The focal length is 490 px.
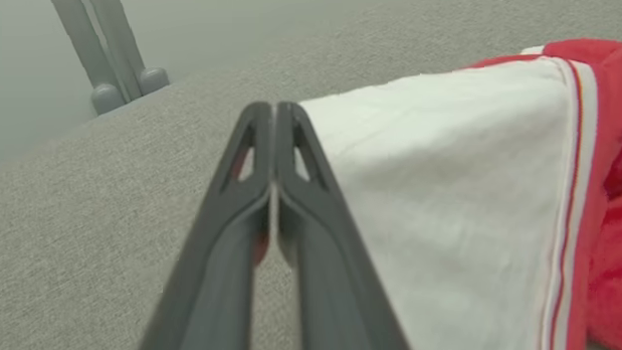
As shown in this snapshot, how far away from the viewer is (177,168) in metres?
0.303

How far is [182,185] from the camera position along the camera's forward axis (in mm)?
291

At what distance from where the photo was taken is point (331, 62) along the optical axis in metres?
0.375

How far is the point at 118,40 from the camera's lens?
0.634 meters

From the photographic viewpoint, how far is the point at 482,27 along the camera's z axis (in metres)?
0.379

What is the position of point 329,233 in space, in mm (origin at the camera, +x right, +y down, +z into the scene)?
(3, 8, 75)

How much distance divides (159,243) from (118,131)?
13.3cm

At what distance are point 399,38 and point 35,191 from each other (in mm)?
287

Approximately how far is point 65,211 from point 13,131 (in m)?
0.428

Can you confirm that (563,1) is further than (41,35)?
No

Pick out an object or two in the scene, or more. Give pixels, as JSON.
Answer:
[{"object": "white cloth", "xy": [450, 178]}]

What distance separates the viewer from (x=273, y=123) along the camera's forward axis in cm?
9.5

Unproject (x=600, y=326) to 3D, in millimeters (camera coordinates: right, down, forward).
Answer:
(107, 55, 202)

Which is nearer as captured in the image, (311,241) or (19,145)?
(311,241)

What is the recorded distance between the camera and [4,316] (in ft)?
0.790

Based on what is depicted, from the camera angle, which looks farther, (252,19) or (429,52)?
(252,19)

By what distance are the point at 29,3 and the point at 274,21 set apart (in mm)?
364

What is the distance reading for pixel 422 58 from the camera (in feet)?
1.161
